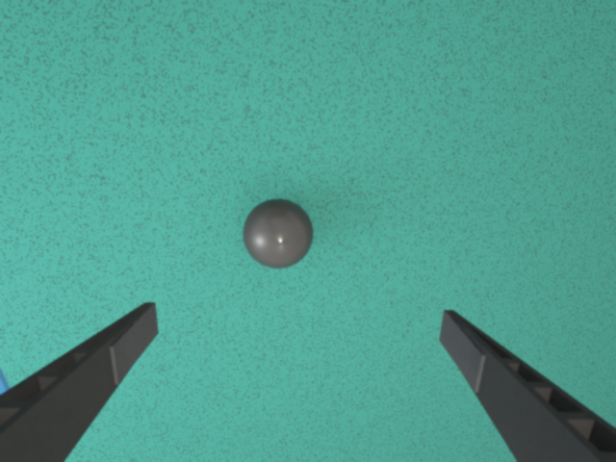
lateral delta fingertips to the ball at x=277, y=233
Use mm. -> Looks like 15 millimetres to the left.
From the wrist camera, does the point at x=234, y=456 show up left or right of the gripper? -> Left, that's it.
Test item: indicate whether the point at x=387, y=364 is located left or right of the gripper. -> Right.
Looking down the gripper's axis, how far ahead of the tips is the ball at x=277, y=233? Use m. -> The ball at x=277, y=233: 0.080 metres.
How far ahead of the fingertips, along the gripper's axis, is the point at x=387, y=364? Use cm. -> The point at x=387, y=364: 14.0 centimetres.
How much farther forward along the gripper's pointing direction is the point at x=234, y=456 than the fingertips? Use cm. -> 11.8 centimetres.
